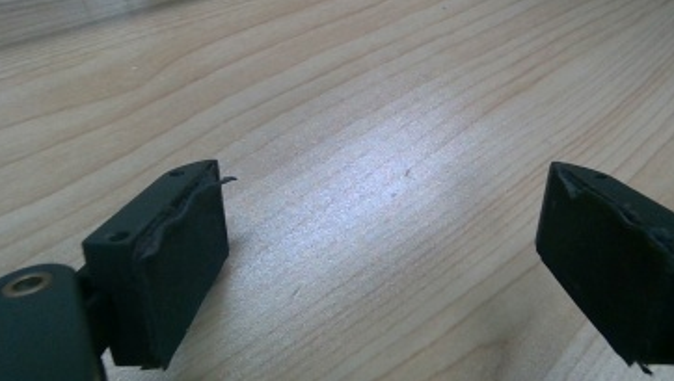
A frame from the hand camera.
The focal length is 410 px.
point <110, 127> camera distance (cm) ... 12.2
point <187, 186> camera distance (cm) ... 8.1
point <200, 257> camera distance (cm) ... 8.4
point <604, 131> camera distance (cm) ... 14.8
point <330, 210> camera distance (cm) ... 11.8
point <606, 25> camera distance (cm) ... 17.9
